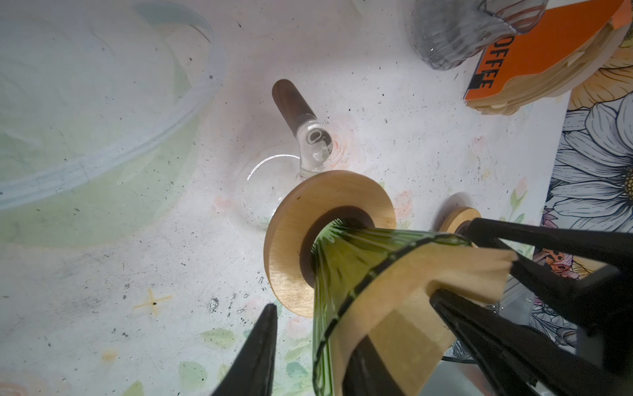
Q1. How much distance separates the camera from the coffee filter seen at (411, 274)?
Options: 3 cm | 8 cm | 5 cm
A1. 8 cm

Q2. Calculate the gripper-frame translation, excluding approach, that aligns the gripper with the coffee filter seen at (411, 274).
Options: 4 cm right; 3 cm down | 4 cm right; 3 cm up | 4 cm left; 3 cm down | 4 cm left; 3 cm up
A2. 4 cm right; 3 cm up

